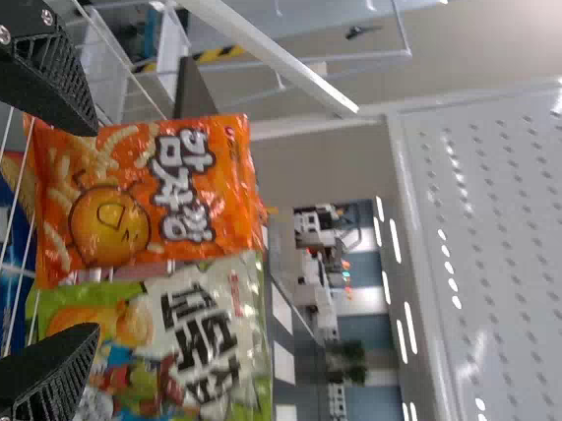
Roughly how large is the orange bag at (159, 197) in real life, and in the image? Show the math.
Physical size ≈ 21.3 cm
Opposite edges: (37, 203), (256, 194)
Size in the image = √((256 - 37)² + (203 - 194)²) = 219 px
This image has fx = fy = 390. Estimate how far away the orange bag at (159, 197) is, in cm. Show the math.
Depth = focal length · physical size / size in the image = 390 · 21.3 / 219 = 37.9 cm
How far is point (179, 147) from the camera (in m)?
0.39
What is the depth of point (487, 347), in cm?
32.4
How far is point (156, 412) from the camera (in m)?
0.33
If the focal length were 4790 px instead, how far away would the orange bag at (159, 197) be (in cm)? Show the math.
Depth = focal length · physical size / size in the image = 4790 · 21.3 / 219 = 465.9 cm
